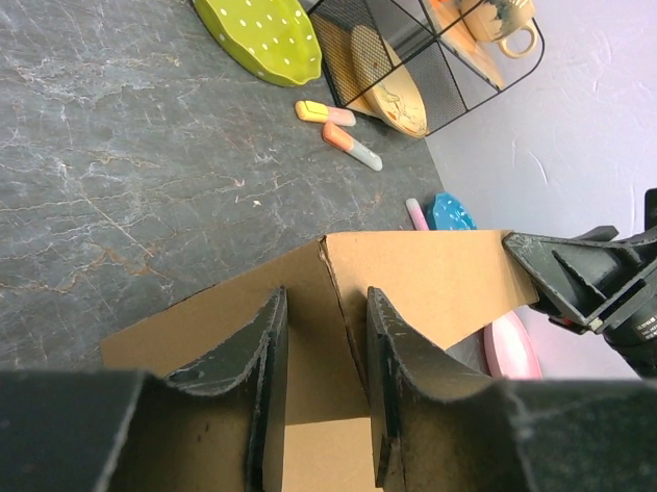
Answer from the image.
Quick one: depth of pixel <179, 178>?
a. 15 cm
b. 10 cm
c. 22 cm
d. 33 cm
d
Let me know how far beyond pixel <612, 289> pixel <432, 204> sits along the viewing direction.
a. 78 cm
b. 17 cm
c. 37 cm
c
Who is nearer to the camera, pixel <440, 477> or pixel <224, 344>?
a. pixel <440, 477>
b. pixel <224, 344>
a
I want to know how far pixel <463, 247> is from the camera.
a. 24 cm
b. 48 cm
a
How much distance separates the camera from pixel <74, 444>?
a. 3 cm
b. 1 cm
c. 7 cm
a
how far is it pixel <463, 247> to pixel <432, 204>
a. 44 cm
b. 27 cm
a
